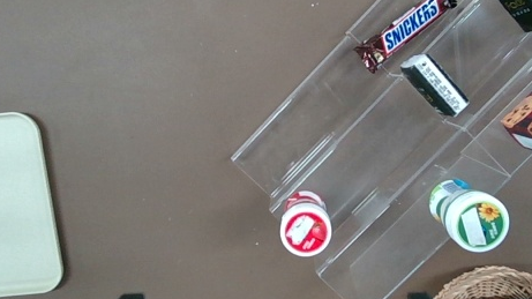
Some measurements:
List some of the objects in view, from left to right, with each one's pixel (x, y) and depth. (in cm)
- white red-lidded bottle: [306, 230]; 43.3 cm
- white green-lidded bottle: [477, 221]; 37.8 cm

